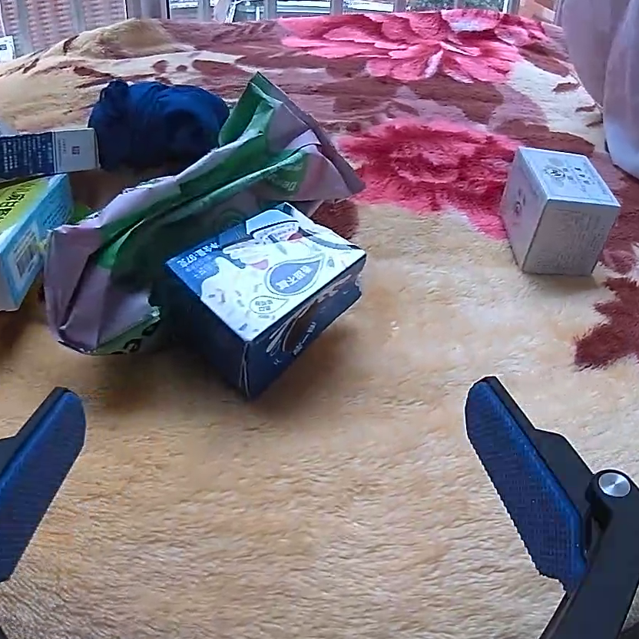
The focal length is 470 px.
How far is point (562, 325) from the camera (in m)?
0.232
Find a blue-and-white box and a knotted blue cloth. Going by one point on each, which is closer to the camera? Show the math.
Blue-and-white box: pixel (252, 295), depth ≈ 18.1 cm
Knotted blue cloth: pixel (145, 125), depth ≈ 32.1 cm
Comparison: 18.1 < 32.1
Closer to the camera: blue-and-white box
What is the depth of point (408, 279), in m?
0.278
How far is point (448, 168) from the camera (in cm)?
36.4
